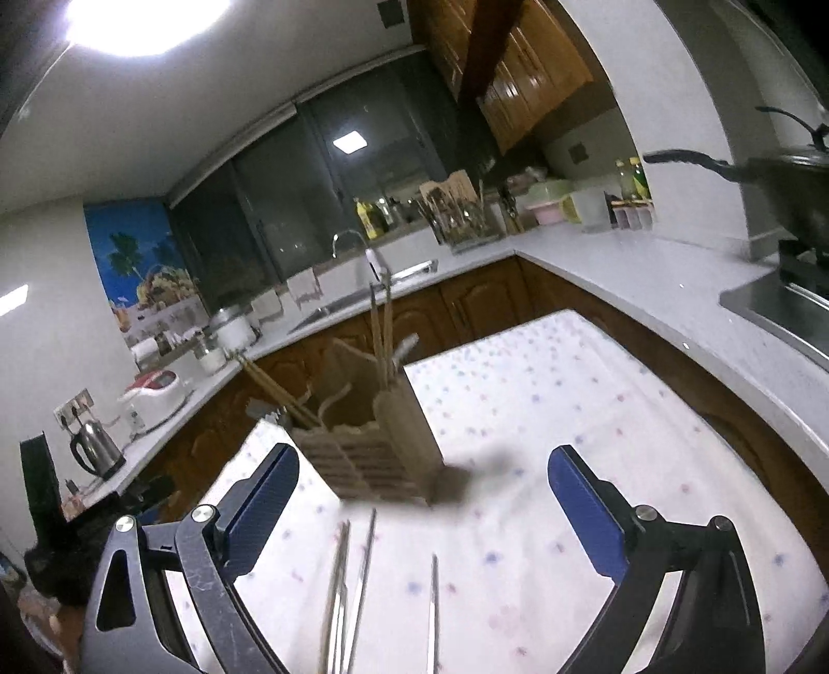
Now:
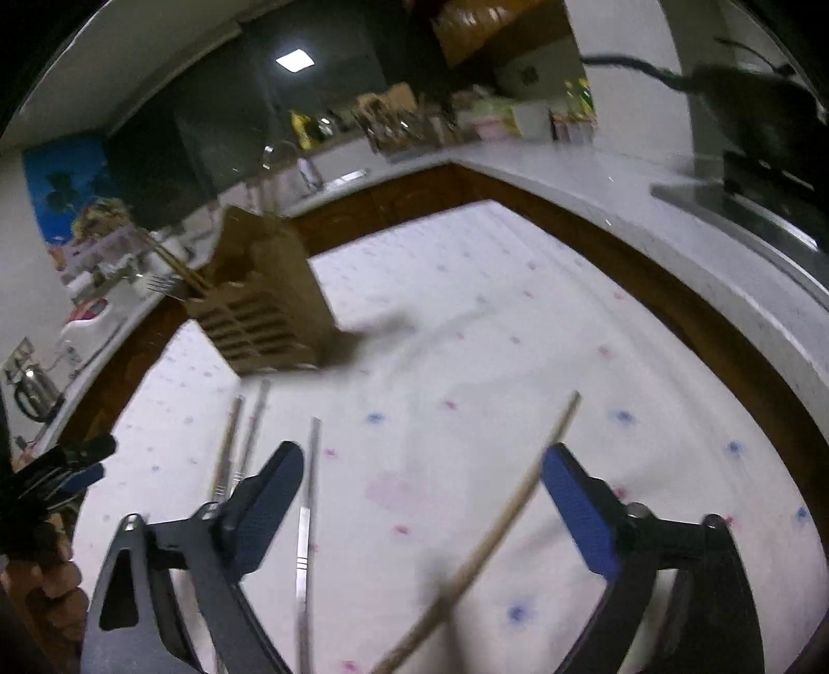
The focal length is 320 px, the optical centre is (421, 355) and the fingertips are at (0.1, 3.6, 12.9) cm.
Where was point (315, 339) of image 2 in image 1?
[426, 479]
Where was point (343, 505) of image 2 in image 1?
[468, 633]
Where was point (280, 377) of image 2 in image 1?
[387, 507]
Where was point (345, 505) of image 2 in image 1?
[469, 633]
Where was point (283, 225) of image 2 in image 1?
[394, 373]
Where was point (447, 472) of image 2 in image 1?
[559, 606]
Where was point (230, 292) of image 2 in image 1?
[344, 435]
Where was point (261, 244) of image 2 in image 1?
[378, 395]
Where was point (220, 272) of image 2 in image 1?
[331, 412]
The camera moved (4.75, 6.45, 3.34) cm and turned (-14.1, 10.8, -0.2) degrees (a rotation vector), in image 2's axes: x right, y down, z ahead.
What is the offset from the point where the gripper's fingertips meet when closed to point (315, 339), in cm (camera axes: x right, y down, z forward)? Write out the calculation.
In image 1: (426, 479)
Lens distortion: too large to triangulate
Estimated depth: about 30.7 cm
Right of the camera: about -10.6 cm
Down from the camera: about -1.7 cm
From the fingertips = (right, down, depth) - fingertips = (-10.6, -1.7, 30.7) - (0.1, 3.6, 12.9) = (-10.7, -5.3, 17.8) cm
Between the fingers? no
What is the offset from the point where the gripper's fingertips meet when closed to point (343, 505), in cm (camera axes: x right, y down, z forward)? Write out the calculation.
In image 1: (468, 633)
Lens distortion: too large to triangulate
Estimated depth: about 18.7 cm
Right of the camera: about -5.0 cm
Down from the camera: about 9.7 cm
From the fingertips = (right, down, depth) - fingertips = (-5.0, 9.7, 18.7) - (0.1, 3.6, 12.9) = (-5.1, 6.1, 5.8) cm
Between the fingers? no
